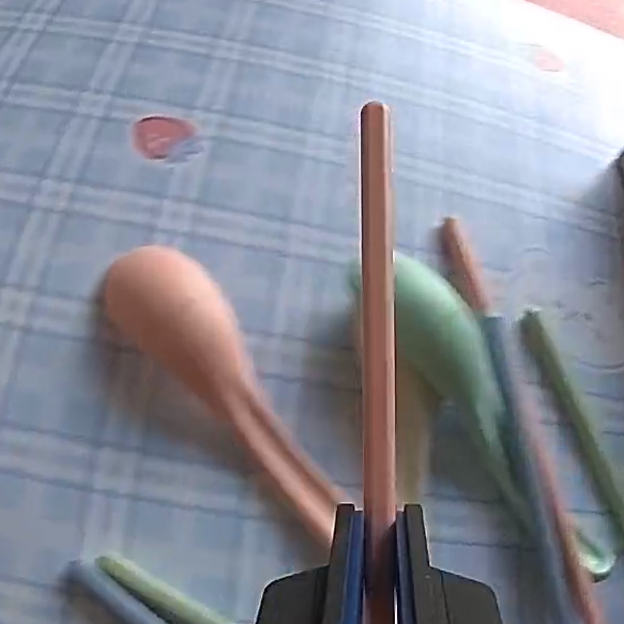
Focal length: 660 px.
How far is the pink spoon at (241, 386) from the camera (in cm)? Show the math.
True span ≈ 11.4 cm
Endpoints: (122, 256), (346, 499)
Span in pixels = √((346 - 122)² + (499 - 256)²) = 330 px
Distance = focal length × true span / span in pixels = 660 × 11.4 / 330 = 22.8 cm
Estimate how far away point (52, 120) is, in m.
0.242
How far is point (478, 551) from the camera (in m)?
0.223
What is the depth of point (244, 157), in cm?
26.1
